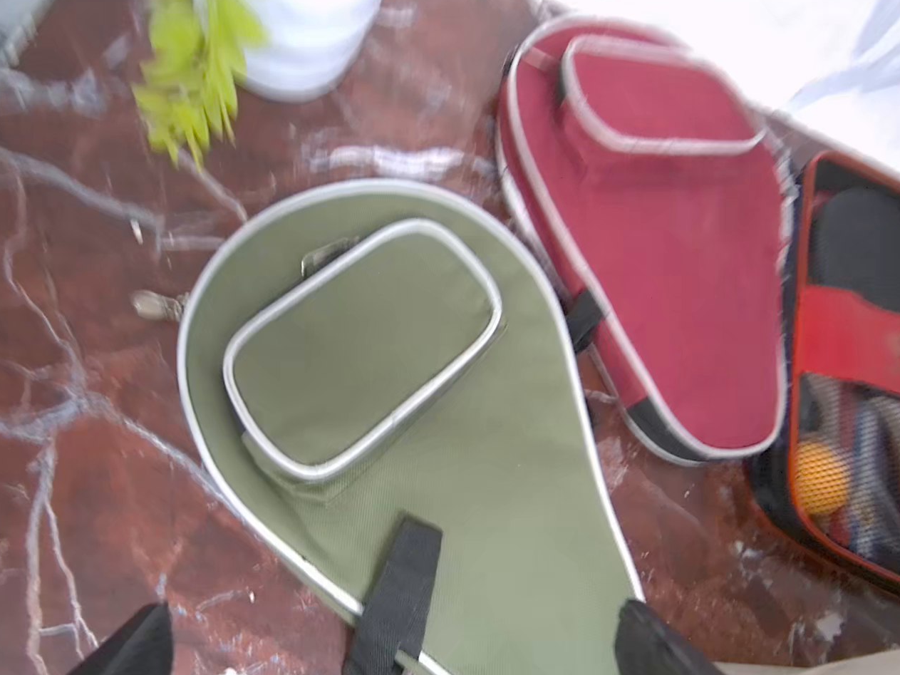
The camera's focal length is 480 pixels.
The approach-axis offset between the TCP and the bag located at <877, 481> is 0.16 m.
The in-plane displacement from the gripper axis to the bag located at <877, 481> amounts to 0.29 m right and 0.10 m down.
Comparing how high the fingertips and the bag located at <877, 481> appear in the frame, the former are lower.
